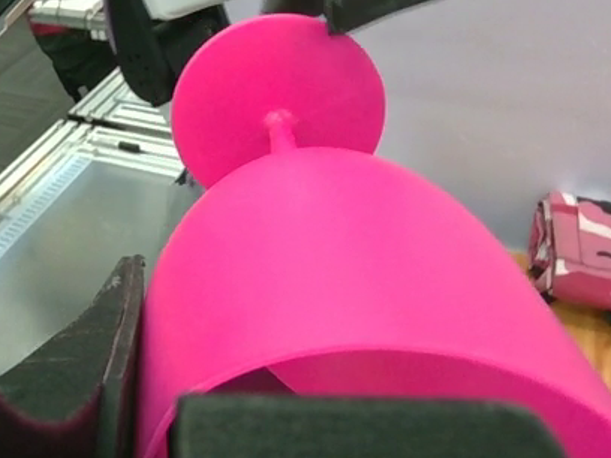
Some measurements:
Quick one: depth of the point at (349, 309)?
4 inches
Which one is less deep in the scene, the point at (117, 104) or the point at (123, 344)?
the point at (123, 344)
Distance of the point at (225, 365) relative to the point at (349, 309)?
1 inch
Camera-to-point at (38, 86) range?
109 inches
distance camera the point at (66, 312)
30 inches
